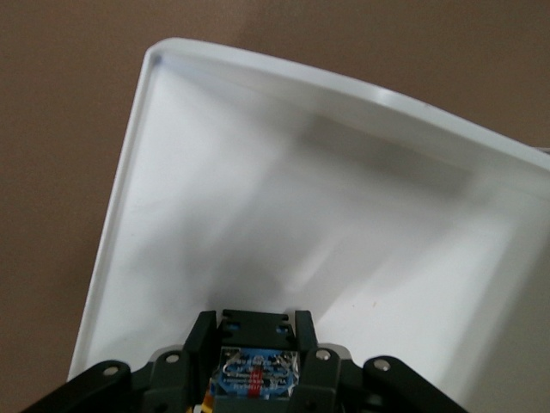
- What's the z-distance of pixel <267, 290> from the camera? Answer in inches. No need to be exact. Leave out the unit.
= 6
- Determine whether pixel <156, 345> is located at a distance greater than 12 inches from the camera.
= nope
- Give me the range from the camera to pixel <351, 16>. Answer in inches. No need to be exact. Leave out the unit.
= 8
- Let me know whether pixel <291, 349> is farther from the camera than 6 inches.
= nope
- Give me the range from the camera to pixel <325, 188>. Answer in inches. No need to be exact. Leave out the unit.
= 6
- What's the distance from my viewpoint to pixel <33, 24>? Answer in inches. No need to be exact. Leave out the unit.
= 7
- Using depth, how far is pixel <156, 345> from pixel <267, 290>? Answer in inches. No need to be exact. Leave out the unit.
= 2
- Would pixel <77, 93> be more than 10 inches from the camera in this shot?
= nope
